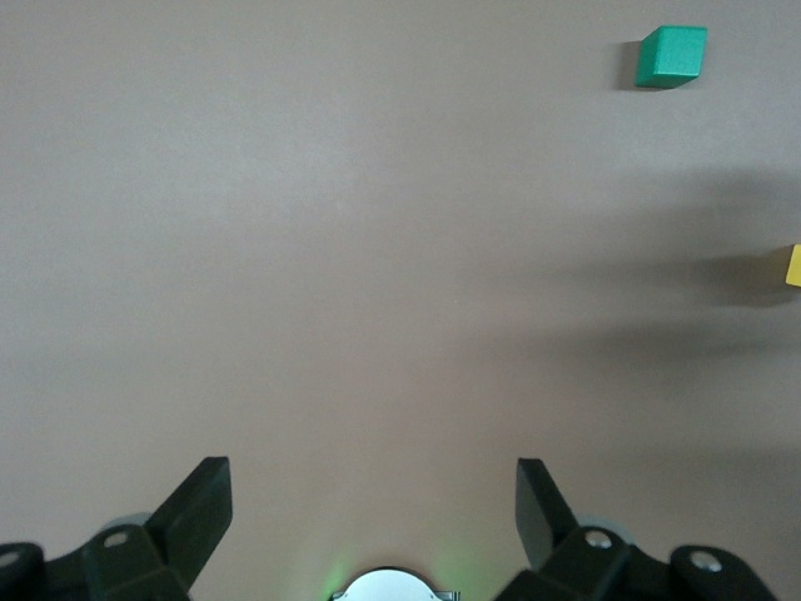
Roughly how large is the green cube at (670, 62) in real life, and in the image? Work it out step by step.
True span ≈ 6.4 cm
Opposite edges: (669, 88), (672, 26)
Span in pixels = √((672 − 669)² + (88 − 26)²) = 62 px
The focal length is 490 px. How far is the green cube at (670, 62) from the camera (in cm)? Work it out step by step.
Distance from the camera = focal length × true span / span in pixels = 490 × 6.4 / 62 = 50.6 cm
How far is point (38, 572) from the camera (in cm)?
9.8
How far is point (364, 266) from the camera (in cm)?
62.8
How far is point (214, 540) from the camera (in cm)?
13.7
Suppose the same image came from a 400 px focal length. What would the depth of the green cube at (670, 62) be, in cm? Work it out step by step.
Distance from the camera = focal length × true span / span in pixels = 400 × 6.4 / 62 = 41.3 cm
